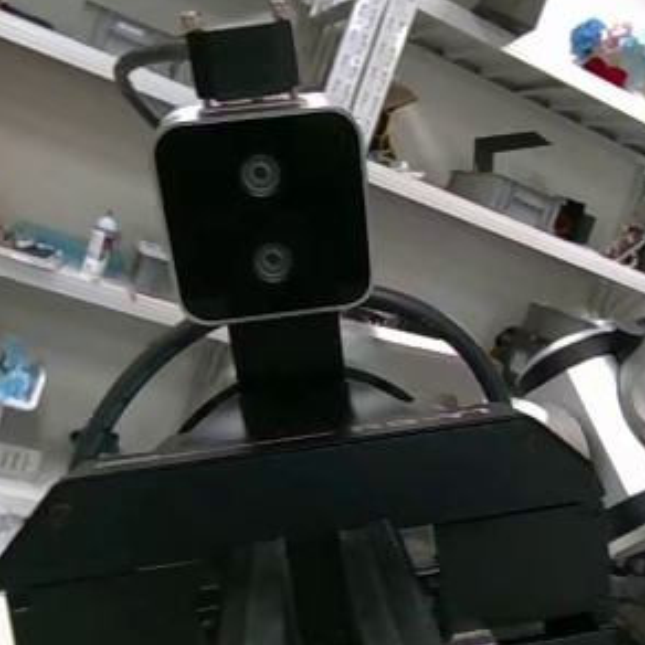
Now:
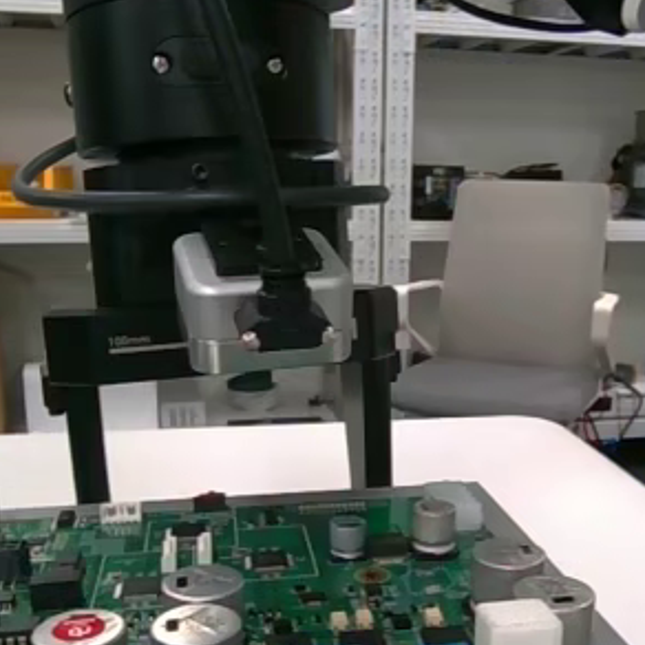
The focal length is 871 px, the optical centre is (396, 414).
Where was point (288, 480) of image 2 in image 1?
out of view
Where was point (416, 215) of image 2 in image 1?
hidden
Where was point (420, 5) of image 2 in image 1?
[370, 152]
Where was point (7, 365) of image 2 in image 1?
out of view
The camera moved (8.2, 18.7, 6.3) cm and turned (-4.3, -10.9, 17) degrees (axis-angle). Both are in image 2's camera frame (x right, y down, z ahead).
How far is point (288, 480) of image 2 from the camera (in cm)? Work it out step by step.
In image 1: out of view, so can't triangulate
Depth by eye ~ 73.4 cm
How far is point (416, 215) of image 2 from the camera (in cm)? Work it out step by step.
In image 1: hidden, so can't triangulate
Depth by eye ~ 265.7 cm
